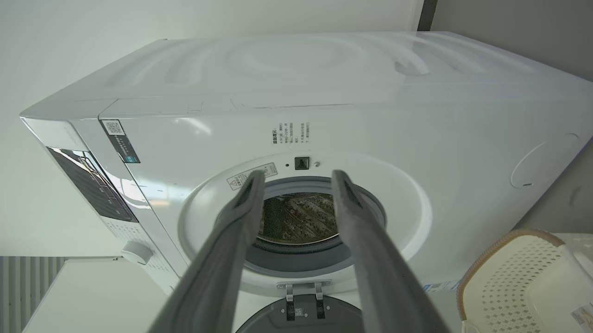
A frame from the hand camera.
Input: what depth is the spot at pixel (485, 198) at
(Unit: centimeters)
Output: about 39.9 cm
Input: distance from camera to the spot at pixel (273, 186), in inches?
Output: about 14.9 in
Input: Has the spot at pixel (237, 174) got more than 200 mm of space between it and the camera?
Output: yes
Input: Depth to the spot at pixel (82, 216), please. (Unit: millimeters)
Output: about 1114 mm
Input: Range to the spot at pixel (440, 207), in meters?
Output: about 0.404 m
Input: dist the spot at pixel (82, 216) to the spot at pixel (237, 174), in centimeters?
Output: about 126.8 cm
